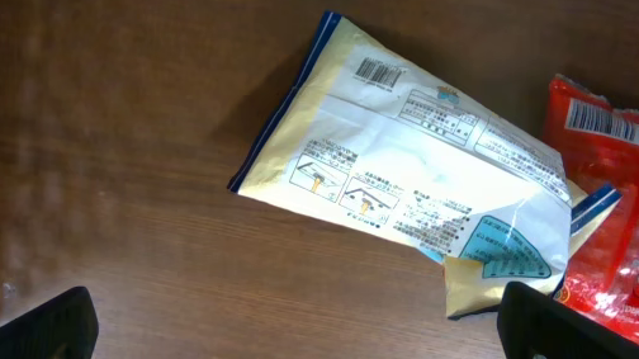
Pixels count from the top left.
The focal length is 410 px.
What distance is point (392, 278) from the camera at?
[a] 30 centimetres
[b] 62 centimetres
[a]

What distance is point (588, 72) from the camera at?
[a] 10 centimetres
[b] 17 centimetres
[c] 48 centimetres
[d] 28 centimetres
[d]

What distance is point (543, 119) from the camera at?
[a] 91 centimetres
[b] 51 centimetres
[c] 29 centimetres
[c]

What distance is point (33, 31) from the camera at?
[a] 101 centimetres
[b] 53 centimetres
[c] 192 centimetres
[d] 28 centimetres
[d]

